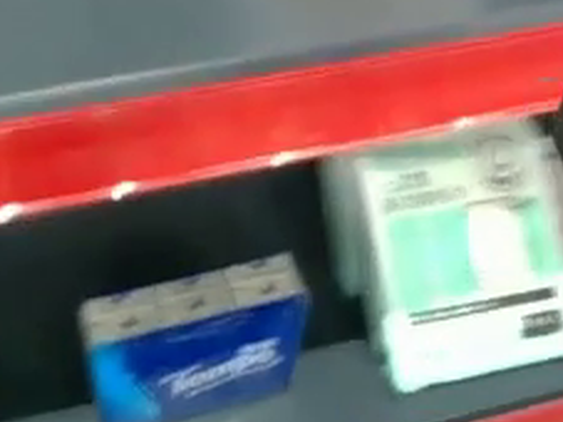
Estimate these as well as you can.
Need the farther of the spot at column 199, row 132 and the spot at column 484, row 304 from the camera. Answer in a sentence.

The spot at column 484, row 304 is further away.

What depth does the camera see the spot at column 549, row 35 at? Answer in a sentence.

Its depth is about 346 millimeters.

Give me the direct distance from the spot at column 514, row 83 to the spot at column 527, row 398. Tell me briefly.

Around 418 millimeters.

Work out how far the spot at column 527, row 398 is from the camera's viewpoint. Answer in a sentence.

It's roughly 703 millimeters from the lens.

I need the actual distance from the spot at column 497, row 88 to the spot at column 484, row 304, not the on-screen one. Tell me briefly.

377 millimeters or so.

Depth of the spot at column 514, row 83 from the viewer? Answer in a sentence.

It's about 352 millimeters away.

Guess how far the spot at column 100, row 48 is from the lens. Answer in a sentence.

That's 326 millimeters.

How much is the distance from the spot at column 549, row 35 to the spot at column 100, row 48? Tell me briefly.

Estimated: 185 millimeters.

